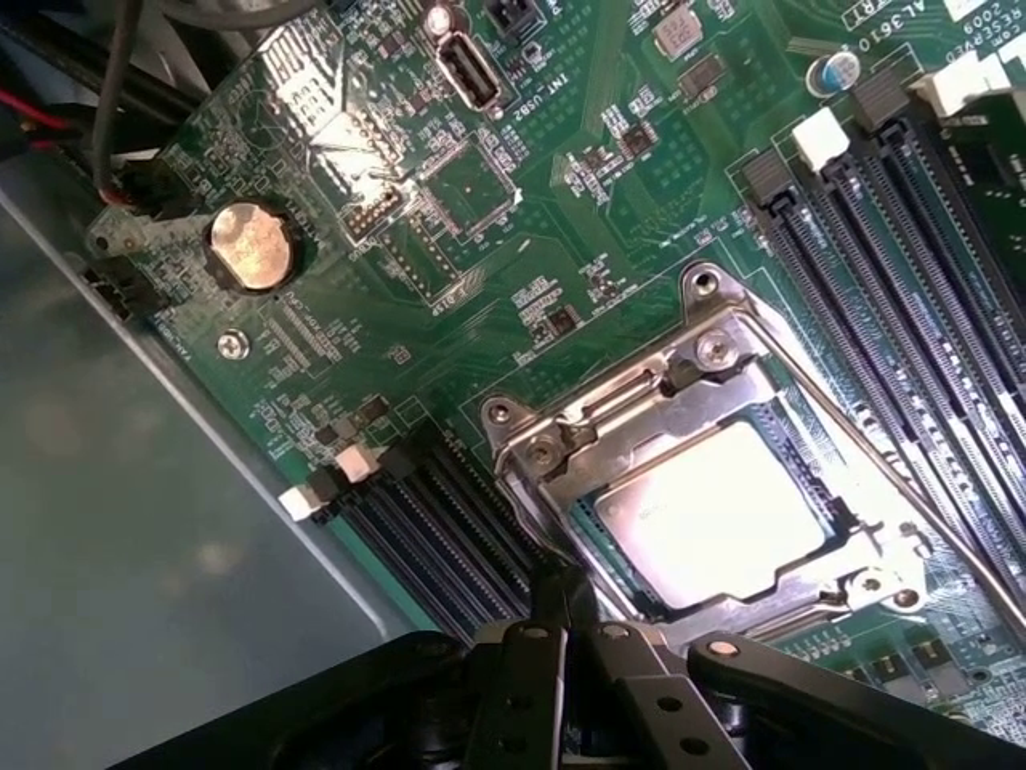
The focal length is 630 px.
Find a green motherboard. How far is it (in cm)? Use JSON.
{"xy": [561, 210], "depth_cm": 13.6}
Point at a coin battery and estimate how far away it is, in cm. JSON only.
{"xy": [254, 244], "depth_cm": 14.6}
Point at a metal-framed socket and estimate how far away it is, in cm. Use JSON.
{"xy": [706, 377], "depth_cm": 13.8}
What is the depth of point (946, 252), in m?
0.121
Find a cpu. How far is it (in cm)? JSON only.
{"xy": [714, 514], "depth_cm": 14.8}
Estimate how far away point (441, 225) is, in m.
0.142
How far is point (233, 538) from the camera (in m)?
0.175
